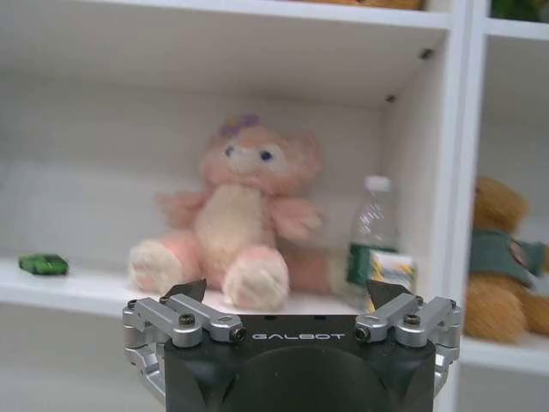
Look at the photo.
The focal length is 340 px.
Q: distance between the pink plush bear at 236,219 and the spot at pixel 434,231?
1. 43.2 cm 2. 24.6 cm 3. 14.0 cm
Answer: 2
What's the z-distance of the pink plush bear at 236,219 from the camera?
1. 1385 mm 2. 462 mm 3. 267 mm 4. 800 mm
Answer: 2
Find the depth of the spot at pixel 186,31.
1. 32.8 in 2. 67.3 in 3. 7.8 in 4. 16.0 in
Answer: 4
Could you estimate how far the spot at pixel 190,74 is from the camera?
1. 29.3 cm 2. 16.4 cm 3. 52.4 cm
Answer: 3
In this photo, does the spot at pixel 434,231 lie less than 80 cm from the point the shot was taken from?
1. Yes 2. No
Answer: 1
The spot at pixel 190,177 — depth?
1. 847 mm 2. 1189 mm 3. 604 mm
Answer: 3
